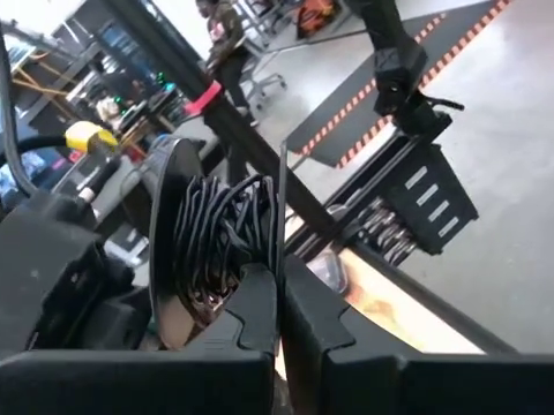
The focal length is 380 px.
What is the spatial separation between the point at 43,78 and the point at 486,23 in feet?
12.133

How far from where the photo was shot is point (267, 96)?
411.7 cm

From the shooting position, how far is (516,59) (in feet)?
6.328

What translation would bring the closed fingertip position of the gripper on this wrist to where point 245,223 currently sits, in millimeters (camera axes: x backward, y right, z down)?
(-10, -11, -15)

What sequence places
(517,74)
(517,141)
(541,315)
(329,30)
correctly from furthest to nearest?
(329,30)
(517,74)
(517,141)
(541,315)

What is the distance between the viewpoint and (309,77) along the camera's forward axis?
3.608 metres

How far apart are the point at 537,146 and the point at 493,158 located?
0.476 feet

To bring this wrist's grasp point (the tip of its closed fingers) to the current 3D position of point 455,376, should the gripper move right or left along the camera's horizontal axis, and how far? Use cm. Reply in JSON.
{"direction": "right", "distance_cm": 1.6}

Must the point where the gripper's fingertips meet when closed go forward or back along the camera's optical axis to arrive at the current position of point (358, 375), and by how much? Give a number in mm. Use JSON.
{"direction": "back", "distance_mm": 56}

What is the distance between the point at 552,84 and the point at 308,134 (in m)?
1.388

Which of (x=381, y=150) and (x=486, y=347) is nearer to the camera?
(x=486, y=347)

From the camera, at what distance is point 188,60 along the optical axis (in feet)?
1.601

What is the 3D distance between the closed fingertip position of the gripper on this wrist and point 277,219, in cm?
1.7

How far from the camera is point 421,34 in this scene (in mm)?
2732

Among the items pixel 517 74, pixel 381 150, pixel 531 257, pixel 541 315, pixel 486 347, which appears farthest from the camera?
pixel 517 74

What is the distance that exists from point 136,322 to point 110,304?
0.59 inches

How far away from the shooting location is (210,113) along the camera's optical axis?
521 millimetres

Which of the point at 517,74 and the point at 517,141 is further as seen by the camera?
the point at 517,74

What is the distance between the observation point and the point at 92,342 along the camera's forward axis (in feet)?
0.531

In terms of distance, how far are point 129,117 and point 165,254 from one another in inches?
129.05

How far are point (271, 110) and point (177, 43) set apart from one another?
3301 millimetres

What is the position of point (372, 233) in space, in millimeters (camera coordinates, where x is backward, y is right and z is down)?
(-660, 162, 45)

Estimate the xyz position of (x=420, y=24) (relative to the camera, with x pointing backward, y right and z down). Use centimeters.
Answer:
(-285.9, 105.3, -135.2)

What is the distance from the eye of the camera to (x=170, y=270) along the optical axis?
0.120 m

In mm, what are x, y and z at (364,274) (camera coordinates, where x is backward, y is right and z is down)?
(-555, 125, 98)

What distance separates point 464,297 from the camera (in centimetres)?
123.5

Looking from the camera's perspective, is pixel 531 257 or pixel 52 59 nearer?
pixel 531 257
